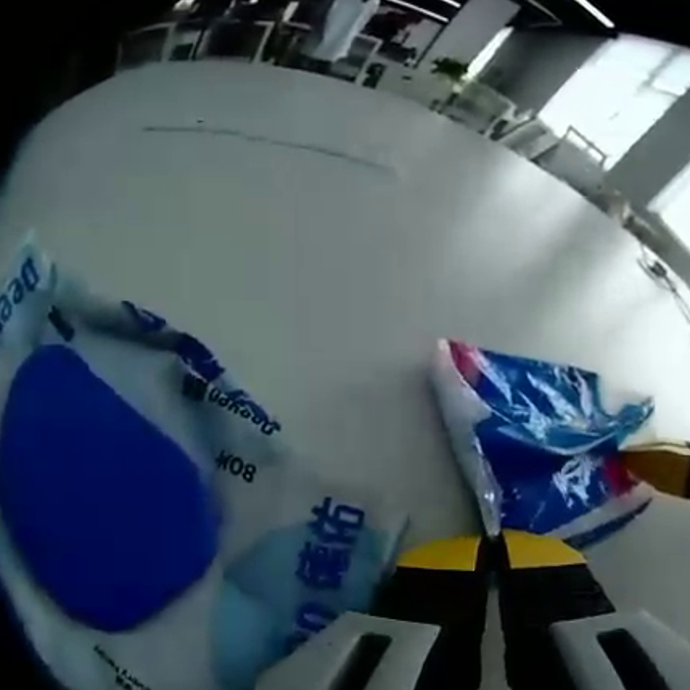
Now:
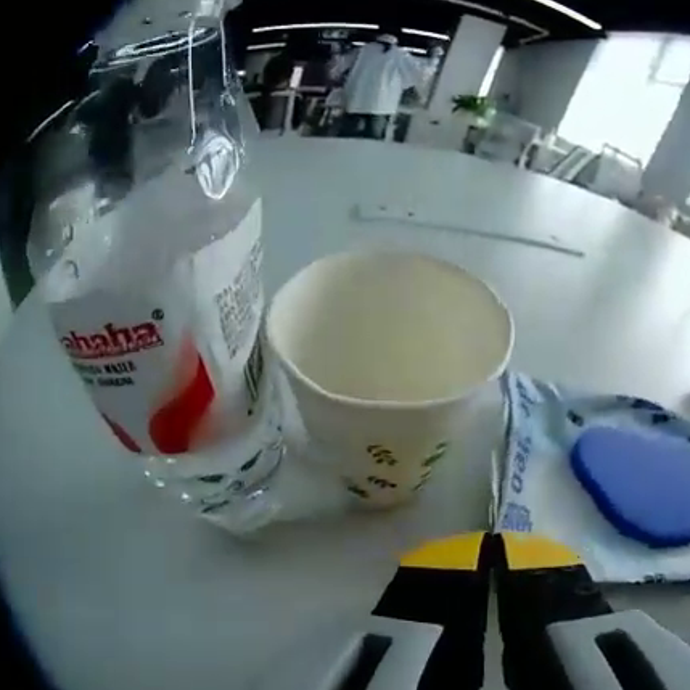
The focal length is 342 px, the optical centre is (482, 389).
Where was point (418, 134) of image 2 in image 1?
[389, 85]
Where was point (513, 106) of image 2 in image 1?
[503, 83]
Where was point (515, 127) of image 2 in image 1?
[491, 100]
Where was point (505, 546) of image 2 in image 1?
on the gripper
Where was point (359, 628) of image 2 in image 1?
on the gripper
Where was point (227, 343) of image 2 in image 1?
out of view
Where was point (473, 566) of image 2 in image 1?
on the gripper
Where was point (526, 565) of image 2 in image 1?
on the gripper
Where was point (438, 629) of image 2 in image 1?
on the gripper
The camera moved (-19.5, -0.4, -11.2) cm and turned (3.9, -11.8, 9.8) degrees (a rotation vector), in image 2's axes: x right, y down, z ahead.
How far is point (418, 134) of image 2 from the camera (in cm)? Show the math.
In image 1: (389, 85)
Lens distortion: too large to triangulate
Depth by eye ≈ 229.4 cm
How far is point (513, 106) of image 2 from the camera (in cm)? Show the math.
In image 1: (503, 83)
Lens distortion: too large to triangulate
Depth by eye ≈ 406.7 cm
